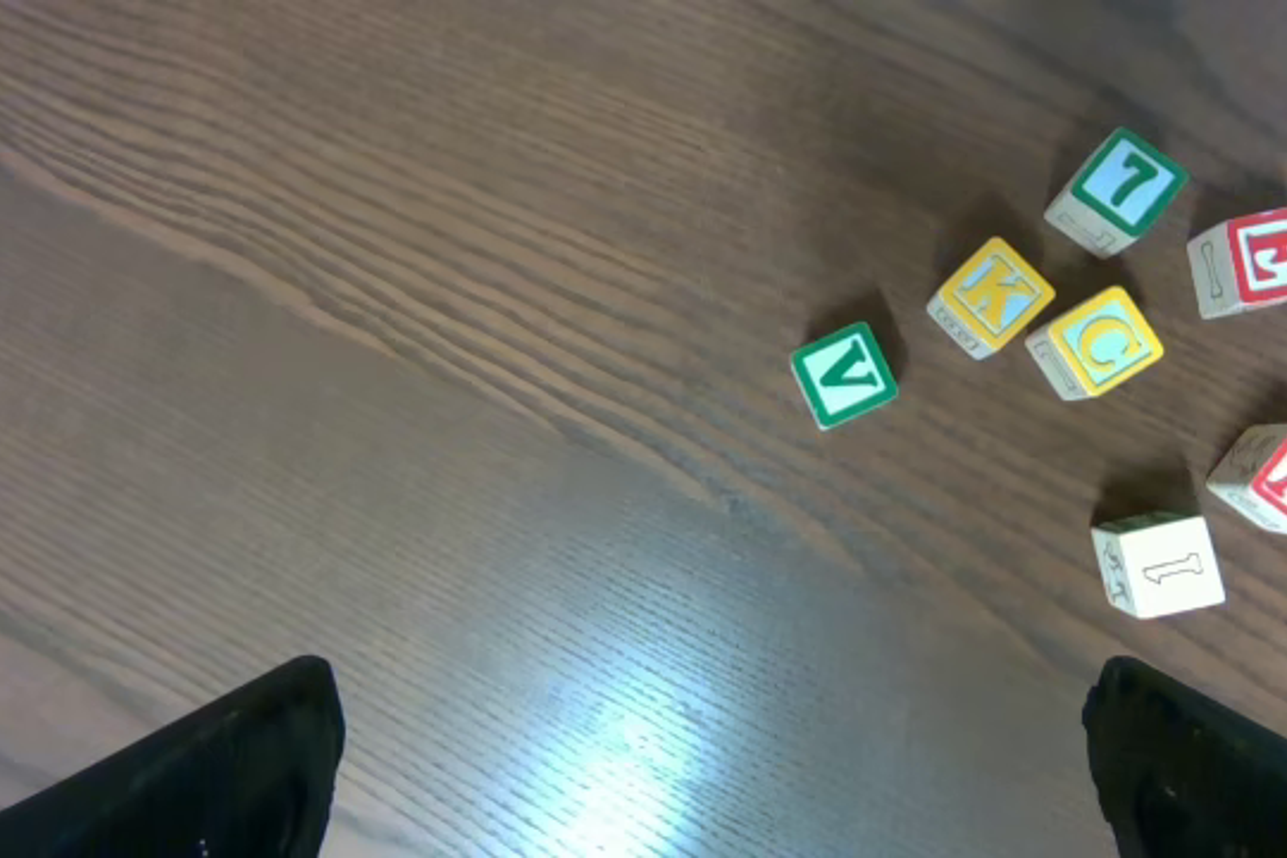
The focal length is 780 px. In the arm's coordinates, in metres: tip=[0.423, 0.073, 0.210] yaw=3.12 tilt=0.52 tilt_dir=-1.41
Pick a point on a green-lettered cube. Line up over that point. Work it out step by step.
Green-lettered cube: at (840, 368)
Spot straight below the gripper: (756, 544)
Error right in the image ≈ 0.031 m
Error up in the image ≈ 0.067 m
Image right, in the arm's axes = (cos(yaw), sin(yaw)) = (cos(3.12), sin(3.12)) = (-1.000, 0.022)
Image up, in the arm's axes = (-sin(yaw), cos(yaw)) = (-0.022, -1.000)
Move = error right × image right + error up × image up = 0.031 × (-1.000, 0.022) + 0.067 × (-0.022, -1.000) = (-0.032, -0.066) m
New position = tip + move = (0.423, 0.073) + (-0.032, -0.066) = (0.391, 0.007) m
Length of the move = √((-0.032)² + (-0.066)²) = 0.073 m
Lined up to begin with (within 0.02 m)? 0.073 ≥ 0.02, so no
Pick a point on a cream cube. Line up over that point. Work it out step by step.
Cream cube: at (1154, 546)
Spot straight below the gripper: (756, 544)
Error right in the image ≈ 0.138 m
Error up in the image ≈ 0.005 m
Image right, in the arm's axes = (cos(yaw), sin(yaw)) = (cos(3.12), sin(3.12)) = (-1.000, 0.022)
Image up, in the arm's axes = (-sin(yaw), cos(yaw)) = (-0.022, -1.000)
Move = error right × image right + error up × image up = 0.138 × (-1.000, 0.022) + 0.005 × (-0.022, -1.000) = (-0.138, -0.002) m
New position = tip + move = (0.423, 0.073) + (-0.138, -0.002) = (0.285, 0.071) m
Length of the move = √((-0.138)² + (-0.002)²) = 0.138 m
Lined up to begin with (within 0.02 m)? 0.138 ≥ 0.02, so no
